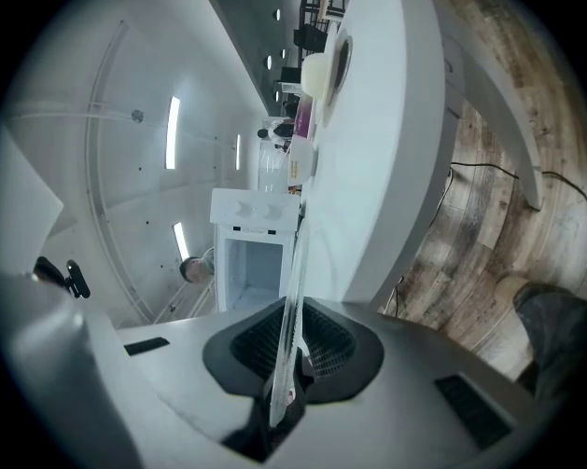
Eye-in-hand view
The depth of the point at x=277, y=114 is 3725 millimeters.
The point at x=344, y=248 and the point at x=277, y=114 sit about 5352 millimeters from each other.
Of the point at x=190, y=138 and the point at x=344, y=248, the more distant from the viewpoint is the point at x=190, y=138.
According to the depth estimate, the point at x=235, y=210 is 360 millimeters from the camera.
